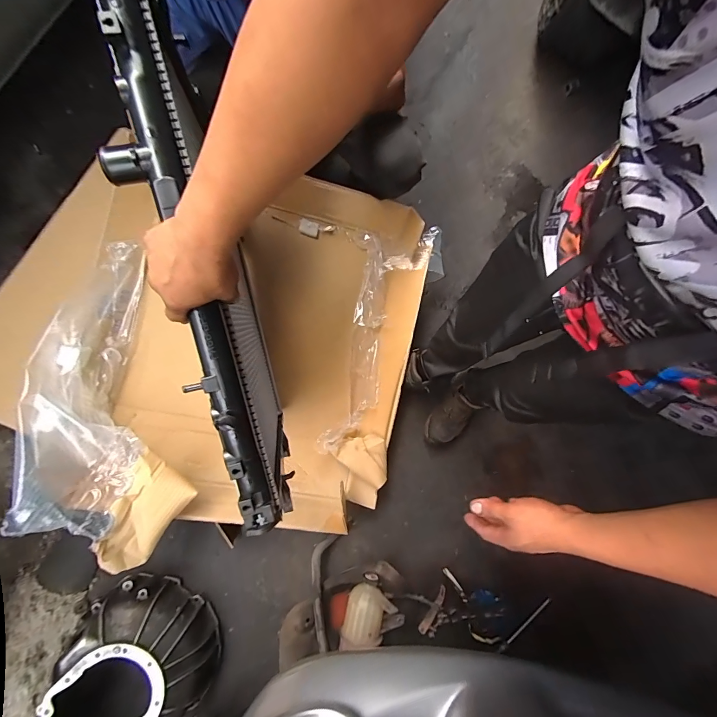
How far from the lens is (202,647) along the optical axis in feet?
3.004

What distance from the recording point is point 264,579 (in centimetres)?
105.1

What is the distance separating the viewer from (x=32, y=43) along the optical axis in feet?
3.454

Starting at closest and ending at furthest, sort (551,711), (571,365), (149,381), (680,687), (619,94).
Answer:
(571,365)
(551,711)
(149,381)
(680,687)
(619,94)

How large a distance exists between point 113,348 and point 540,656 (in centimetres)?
185.9

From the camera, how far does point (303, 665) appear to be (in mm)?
526

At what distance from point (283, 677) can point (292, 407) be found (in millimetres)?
660

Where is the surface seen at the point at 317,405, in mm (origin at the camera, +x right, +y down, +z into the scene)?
(-129, 148, 1101)

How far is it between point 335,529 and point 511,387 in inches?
24.68

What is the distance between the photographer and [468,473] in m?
1.198

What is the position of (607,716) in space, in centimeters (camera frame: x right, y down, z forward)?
(37.8, 54.6, 51.7)

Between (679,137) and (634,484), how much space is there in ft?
4.565

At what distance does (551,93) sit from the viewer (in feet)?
4.861

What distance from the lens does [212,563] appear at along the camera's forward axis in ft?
3.502

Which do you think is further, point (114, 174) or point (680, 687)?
point (680, 687)

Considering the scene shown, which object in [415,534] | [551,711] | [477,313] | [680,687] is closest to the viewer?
[551,711]

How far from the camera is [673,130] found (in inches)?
8.21

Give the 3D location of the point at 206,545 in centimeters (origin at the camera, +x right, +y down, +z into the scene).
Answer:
(-47.7, 58.8, 108.6)

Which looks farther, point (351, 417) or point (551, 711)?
point (351, 417)

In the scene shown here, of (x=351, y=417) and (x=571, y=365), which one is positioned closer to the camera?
(x=571, y=365)

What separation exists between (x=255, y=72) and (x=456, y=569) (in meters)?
1.285

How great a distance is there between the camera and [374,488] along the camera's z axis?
1.036 meters

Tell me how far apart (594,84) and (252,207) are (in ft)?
6.036
